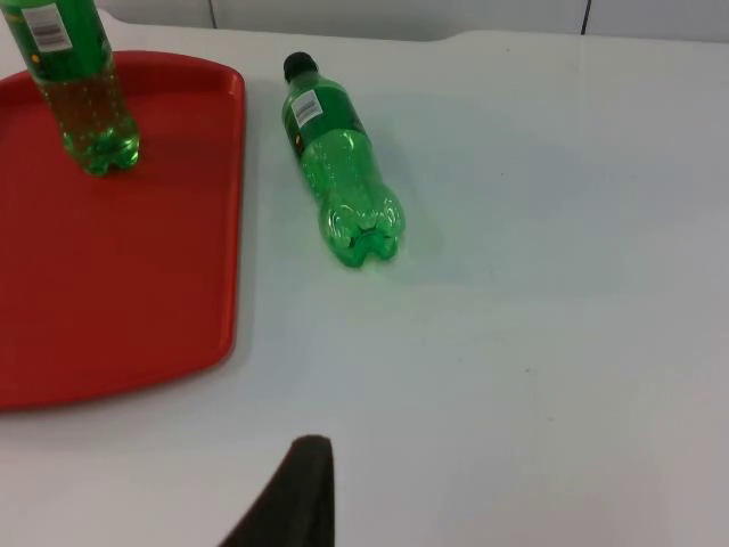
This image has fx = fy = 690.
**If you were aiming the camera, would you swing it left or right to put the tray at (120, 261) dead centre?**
left

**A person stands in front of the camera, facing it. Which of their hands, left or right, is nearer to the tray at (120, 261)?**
right

